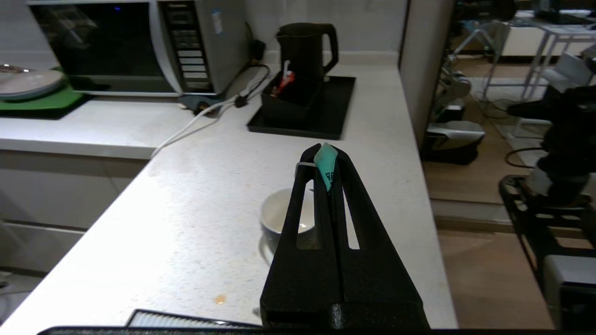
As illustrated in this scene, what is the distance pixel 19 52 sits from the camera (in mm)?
1317

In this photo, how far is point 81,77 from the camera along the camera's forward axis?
2.986ft

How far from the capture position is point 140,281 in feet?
1.485

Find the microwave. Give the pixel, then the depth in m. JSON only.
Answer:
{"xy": [116, 42], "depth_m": 0.821}

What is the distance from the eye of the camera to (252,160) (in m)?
0.678

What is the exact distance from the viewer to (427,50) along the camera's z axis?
106.2 centimetres

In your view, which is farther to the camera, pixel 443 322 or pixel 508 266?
pixel 508 266

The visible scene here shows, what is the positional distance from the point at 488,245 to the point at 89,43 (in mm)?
1714

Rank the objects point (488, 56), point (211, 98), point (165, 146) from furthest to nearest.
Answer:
1. point (488, 56)
2. point (211, 98)
3. point (165, 146)

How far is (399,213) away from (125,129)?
2.377ft

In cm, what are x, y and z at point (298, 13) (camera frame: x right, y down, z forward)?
(-0.3, -54.9, 105.1)

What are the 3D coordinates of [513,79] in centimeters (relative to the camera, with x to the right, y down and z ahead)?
(220.8, -94.8, 312.4)

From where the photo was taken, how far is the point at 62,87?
1.000 meters

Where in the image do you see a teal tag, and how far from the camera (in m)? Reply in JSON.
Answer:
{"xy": [328, 168], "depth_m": 0.102}

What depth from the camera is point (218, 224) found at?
1.758 feet

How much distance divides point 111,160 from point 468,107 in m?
2.730

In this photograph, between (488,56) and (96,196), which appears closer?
(96,196)

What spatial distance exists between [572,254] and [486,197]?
1.354 metres

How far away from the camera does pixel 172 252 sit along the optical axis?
492mm
